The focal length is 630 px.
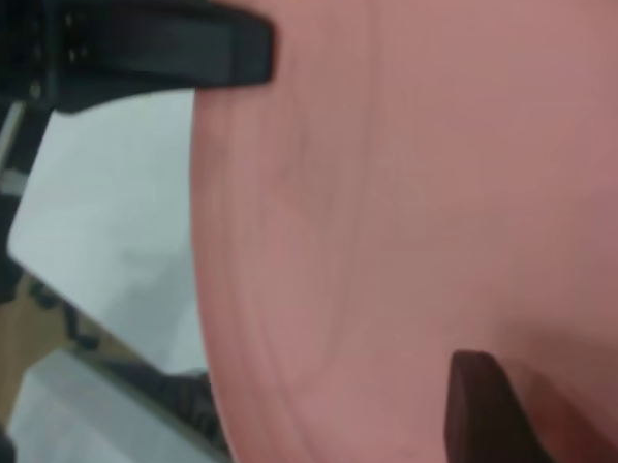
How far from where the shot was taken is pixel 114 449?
1.05 m

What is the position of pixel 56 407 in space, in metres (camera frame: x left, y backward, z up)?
(0.468, -1.167, -0.327)

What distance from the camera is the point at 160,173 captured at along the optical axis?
1.927ft

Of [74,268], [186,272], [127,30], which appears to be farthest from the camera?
[74,268]

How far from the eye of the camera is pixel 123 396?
1172 mm

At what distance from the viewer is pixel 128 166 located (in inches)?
24.75

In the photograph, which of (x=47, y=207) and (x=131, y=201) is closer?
(x=131, y=201)

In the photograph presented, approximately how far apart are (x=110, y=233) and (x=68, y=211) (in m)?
0.10

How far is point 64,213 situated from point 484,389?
0.66 metres

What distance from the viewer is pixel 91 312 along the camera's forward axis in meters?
0.61

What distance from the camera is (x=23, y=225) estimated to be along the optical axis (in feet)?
2.48

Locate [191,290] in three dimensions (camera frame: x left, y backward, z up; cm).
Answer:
(9.6, -51.6, -4.9)

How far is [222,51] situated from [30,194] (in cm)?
63.7

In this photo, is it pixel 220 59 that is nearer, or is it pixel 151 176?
pixel 220 59

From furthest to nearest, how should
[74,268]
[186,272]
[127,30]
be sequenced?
[74,268] → [186,272] → [127,30]

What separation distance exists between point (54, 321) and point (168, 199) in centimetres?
149.3

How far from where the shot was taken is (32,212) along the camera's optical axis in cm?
74.8

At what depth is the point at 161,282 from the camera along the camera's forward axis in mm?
545

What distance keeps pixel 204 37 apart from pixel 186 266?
1.128 ft

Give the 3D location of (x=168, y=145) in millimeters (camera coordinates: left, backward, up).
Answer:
(131, -589, 81)

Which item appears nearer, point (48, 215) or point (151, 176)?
point (151, 176)

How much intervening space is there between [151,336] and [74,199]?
0.23 m

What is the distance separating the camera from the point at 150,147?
2.003 feet
